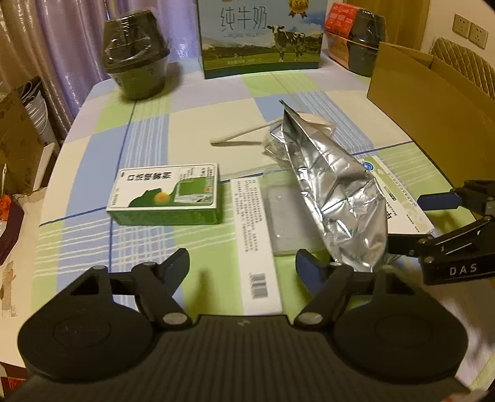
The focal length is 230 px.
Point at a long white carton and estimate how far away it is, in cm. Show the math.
Position in the image: (254, 235)
Endpoints: (236, 248), (270, 244)
Span in the image = √((270 − 236)² + (248 − 244)²) = 34 px
True span ≈ 2.5 cm
Distance = focal length × true span ÷ span in the image = 230 × 2.5 ÷ 34 = 16.9 cm
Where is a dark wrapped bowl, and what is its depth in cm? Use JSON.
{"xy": [136, 59], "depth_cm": 30.2}
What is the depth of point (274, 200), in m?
0.243
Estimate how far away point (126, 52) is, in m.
0.289
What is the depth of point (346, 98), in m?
0.383
